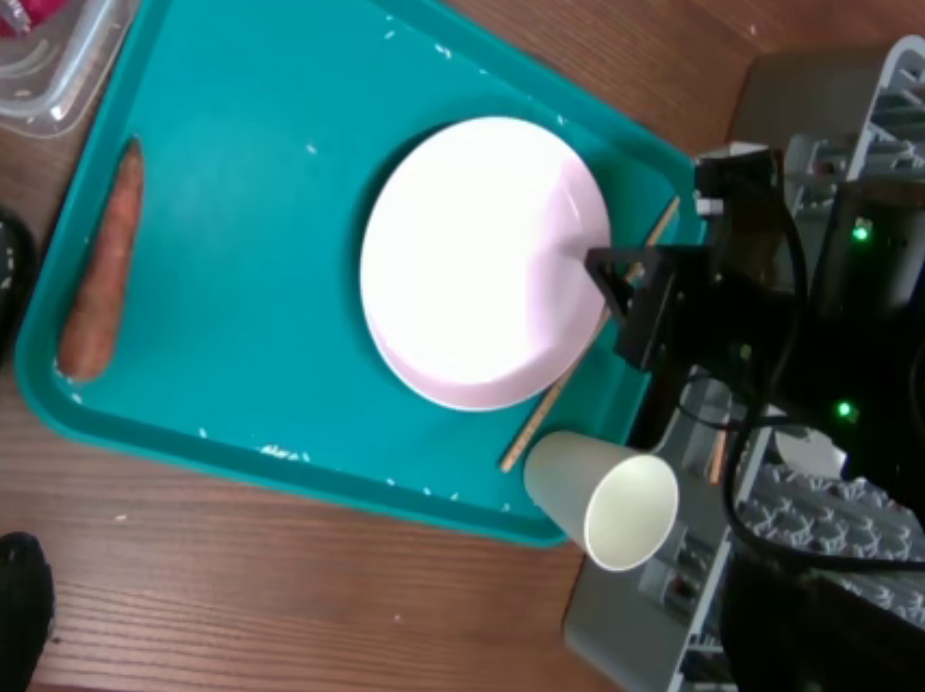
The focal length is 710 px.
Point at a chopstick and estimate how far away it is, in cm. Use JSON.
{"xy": [669, 213], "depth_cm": 52.4}
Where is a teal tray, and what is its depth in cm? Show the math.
Location: (296, 63)
Edges: (271, 485), (445, 10)
Size in pixels = sqrt((445 - 271)**2 + (485 - 10)**2) = 506 px
Physical size ~ 30.1 cm
Depth = focal length * physical size / size in pixels = 710 * 30.1 / 506 = 42.2 cm
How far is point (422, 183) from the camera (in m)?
0.434
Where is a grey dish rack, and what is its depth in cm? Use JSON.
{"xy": [895, 118], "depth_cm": 52.8}
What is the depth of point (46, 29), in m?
0.342
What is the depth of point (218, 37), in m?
0.377
